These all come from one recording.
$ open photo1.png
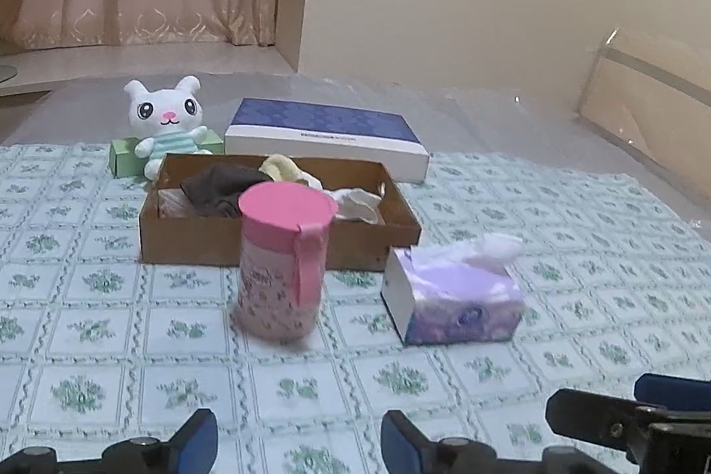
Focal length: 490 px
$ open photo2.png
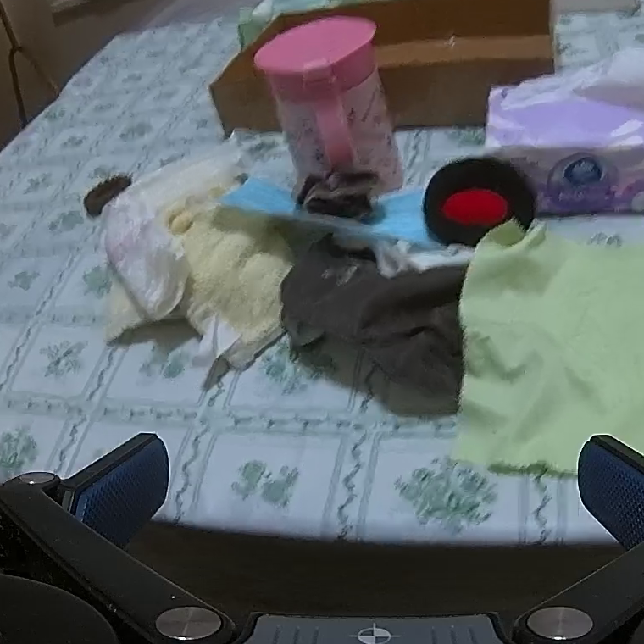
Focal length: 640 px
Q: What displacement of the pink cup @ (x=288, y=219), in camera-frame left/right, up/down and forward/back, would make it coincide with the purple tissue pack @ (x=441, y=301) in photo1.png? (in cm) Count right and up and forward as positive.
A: [15.2, -7.3, 4.9]
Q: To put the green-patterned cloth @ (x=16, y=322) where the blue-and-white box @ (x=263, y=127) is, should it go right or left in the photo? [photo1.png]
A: right
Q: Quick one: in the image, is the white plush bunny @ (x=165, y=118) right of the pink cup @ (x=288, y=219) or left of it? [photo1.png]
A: left
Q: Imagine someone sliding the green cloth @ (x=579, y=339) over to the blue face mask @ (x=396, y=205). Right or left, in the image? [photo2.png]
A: left
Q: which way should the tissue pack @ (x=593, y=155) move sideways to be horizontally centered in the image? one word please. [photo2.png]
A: left
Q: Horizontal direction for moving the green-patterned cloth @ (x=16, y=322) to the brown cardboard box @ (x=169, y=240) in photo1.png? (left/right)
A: right
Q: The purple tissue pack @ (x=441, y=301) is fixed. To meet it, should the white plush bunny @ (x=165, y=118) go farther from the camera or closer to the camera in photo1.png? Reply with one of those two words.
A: closer
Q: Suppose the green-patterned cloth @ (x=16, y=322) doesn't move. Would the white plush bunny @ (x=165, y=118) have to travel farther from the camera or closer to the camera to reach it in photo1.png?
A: closer
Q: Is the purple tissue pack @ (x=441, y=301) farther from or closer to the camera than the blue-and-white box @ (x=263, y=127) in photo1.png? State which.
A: closer
